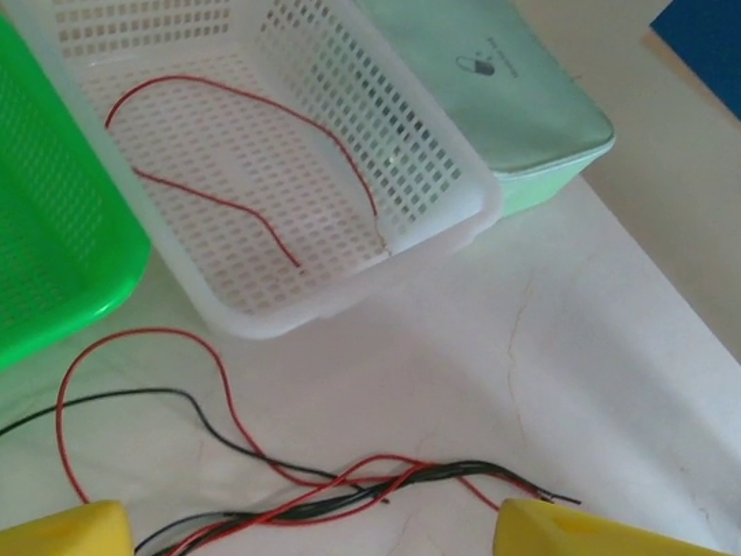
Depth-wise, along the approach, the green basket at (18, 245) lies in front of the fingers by 29.1cm.
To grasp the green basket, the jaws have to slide left.
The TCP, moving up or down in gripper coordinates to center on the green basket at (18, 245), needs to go 3.8cm down.
